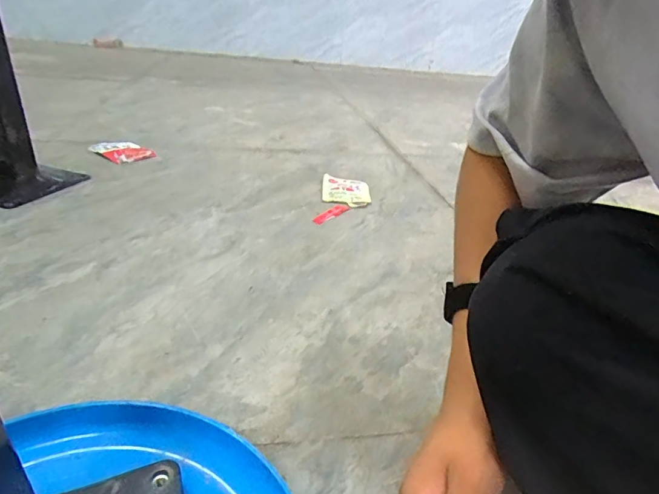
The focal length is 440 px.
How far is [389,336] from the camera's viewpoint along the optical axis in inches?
18.44

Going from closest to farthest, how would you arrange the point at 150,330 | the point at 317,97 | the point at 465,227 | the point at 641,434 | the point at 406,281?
the point at 641,434
the point at 465,227
the point at 150,330
the point at 406,281
the point at 317,97

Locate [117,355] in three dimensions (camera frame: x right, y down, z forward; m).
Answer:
(-0.200, 0.102, 0.411)

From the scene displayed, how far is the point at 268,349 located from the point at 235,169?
552 millimetres

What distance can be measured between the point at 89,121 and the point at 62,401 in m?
0.90

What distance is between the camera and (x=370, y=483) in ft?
1.05

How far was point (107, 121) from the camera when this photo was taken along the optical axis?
106.1 centimetres

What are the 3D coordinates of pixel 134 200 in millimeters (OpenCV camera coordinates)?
(-317, -75, 712)

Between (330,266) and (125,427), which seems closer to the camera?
(125,427)

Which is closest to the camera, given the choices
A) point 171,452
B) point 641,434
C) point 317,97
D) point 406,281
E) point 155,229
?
point 641,434

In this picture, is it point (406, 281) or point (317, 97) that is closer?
point (406, 281)

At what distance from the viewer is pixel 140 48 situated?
8.185 feet

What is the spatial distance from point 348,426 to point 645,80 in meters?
0.31

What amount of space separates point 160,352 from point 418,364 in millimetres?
251

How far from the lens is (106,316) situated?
0.46m

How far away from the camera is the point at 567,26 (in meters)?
0.23

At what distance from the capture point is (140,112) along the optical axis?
1.22 m

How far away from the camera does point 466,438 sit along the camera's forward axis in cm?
26.0

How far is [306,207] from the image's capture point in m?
0.75

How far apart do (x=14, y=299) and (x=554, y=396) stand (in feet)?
1.70

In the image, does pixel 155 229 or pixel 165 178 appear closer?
pixel 155 229

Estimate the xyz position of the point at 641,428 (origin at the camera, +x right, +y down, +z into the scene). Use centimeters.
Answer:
(15.6, 9.1, 21.9)

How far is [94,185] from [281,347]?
1.711 feet
